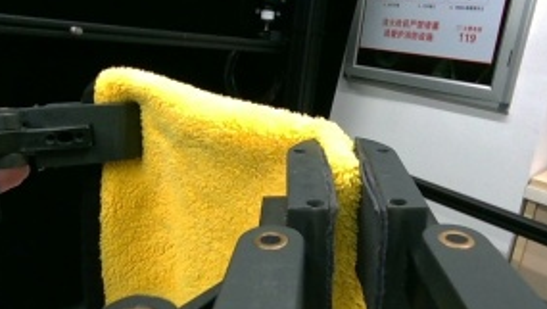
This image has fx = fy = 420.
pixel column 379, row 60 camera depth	148.1 centimetres
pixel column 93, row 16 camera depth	108.2 centimetres
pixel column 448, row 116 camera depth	132.8 centimetres
